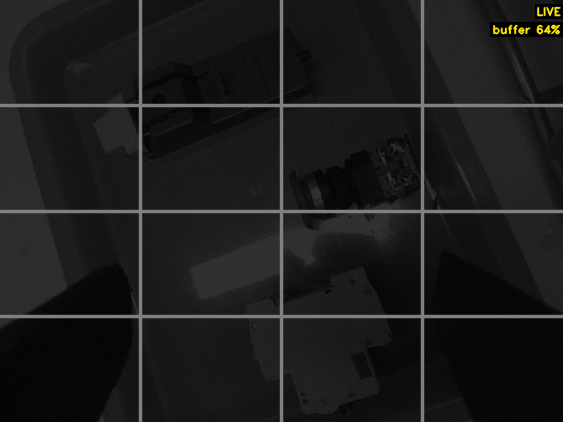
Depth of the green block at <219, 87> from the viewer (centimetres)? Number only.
27.3
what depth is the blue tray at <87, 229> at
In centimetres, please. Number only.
29.2
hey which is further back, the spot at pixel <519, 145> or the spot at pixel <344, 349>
spot at pixel <519, 145>
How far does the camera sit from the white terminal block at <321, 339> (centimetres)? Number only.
24.2
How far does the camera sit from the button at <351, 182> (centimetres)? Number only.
25.6
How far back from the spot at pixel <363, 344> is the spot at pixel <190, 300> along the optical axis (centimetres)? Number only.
5.5
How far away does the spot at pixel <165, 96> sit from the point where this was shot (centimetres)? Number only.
26.3
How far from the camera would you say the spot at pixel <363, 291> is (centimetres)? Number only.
24.1
